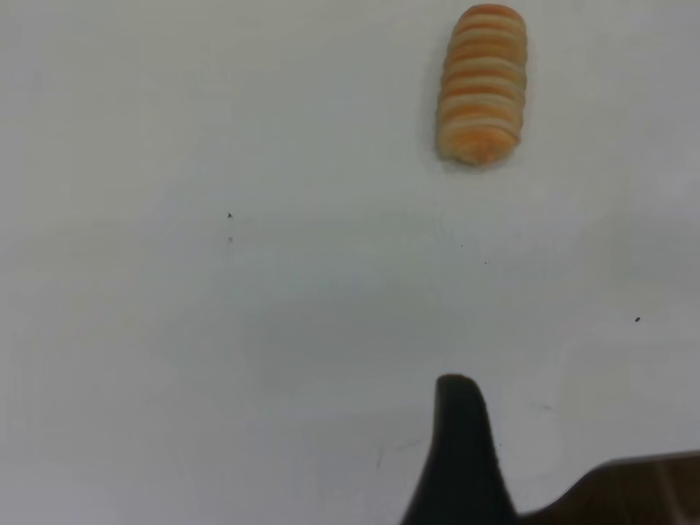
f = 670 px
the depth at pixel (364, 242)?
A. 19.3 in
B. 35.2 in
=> A
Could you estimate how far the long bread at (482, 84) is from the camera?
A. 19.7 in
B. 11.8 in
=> A
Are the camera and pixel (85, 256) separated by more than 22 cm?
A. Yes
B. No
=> A
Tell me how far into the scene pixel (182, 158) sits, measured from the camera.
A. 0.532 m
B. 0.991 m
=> A
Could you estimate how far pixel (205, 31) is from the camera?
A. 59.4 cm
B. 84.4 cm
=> A
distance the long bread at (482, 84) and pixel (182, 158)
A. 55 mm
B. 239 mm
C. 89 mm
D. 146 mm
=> B
